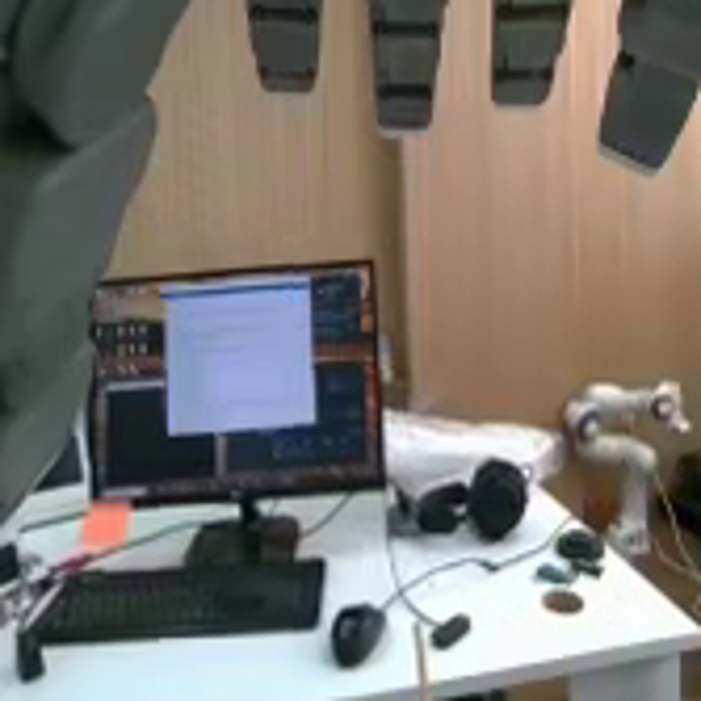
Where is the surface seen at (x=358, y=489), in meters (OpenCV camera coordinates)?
(0.016, 0.186, 1.047)

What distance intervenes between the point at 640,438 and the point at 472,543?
6.820 ft

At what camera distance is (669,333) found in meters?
2.757

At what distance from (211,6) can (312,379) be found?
197.5cm

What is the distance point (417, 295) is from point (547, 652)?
1.815m

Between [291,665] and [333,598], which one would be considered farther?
[333,598]

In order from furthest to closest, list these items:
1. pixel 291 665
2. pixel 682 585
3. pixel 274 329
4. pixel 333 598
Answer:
pixel 682 585
pixel 274 329
pixel 333 598
pixel 291 665

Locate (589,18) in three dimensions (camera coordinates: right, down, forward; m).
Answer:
(1.128, -1.178, 2.595)

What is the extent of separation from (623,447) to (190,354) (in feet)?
6.761

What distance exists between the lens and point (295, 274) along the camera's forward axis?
1062mm

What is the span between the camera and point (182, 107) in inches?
99.49

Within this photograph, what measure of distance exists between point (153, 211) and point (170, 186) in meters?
0.112

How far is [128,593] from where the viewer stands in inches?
37.12

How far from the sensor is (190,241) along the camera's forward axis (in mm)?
2569

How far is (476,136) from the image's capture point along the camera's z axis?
251.8 cm

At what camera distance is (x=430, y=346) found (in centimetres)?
253.1

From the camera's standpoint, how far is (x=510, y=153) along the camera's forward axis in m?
2.548

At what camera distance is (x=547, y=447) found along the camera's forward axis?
121.0 cm

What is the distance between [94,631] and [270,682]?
0.967 ft

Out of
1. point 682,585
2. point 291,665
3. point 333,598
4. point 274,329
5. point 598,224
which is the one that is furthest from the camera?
point 598,224

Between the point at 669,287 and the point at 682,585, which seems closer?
the point at 682,585

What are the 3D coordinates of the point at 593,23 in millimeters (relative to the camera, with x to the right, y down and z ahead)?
(1150, -1165, 2599)

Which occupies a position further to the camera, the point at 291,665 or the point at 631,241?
the point at 631,241
